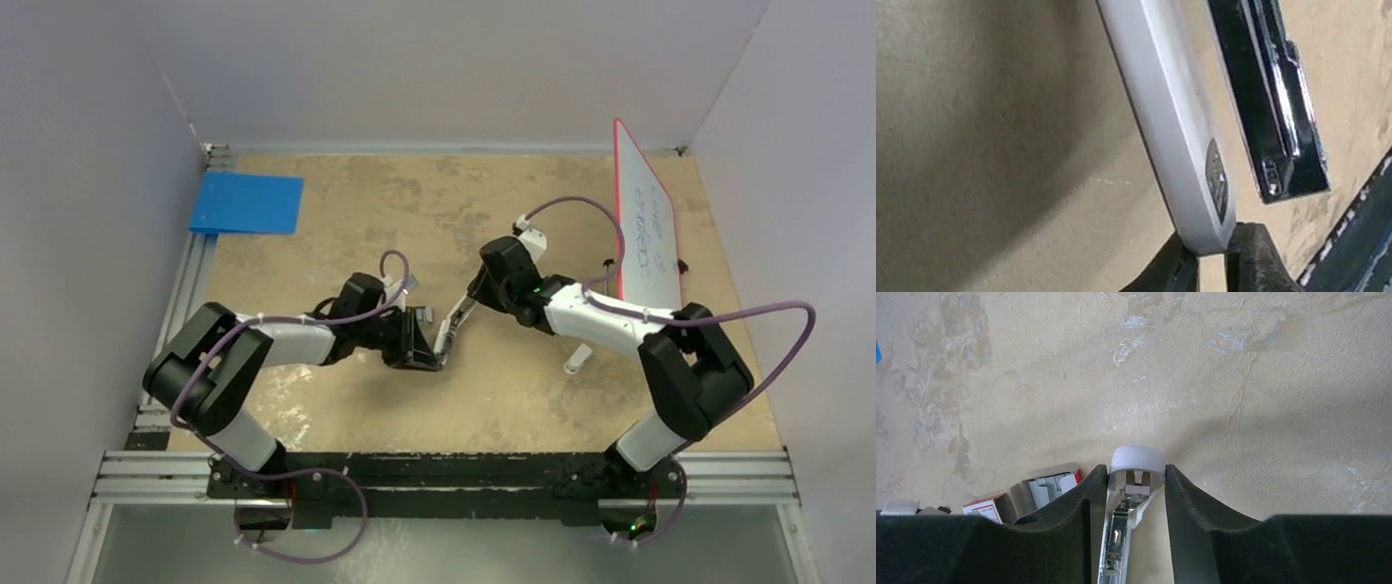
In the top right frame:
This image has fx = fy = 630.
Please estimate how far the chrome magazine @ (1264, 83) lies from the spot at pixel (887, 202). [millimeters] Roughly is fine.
~74 mm.

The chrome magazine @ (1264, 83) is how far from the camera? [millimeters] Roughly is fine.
~124 mm.

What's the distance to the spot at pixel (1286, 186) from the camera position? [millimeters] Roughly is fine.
~131 mm.

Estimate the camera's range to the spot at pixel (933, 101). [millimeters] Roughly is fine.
~126 mm.

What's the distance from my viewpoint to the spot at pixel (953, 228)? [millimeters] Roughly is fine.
~140 mm.

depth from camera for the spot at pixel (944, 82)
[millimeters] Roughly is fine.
~126 mm.

